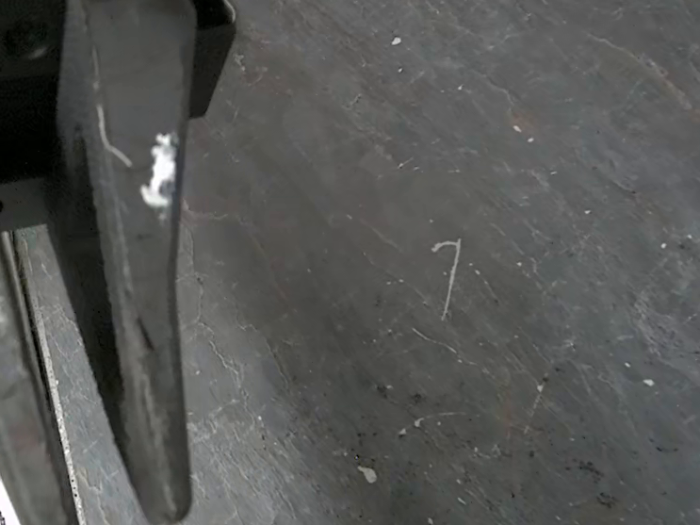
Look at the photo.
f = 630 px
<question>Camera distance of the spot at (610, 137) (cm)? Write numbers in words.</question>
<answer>Sixty-five centimetres.</answer>
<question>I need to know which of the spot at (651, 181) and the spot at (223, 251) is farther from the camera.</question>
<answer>The spot at (651, 181).</answer>
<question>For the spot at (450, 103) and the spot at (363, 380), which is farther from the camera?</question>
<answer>The spot at (450, 103).</answer>
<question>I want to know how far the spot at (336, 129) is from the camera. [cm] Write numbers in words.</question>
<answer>Fifty-eight centimetres.</answer>
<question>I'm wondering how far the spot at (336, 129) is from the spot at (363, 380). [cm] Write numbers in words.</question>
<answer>Twenty-one centimetres.</answer>
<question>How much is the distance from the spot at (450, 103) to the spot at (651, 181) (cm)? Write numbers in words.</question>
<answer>Seventeen centimetres.</answer>
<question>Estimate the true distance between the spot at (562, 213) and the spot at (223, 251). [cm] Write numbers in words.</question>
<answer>Twenty-eight centimetres.</answer>
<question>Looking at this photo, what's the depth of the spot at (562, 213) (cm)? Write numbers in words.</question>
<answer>Sixty centimetres.</answer>
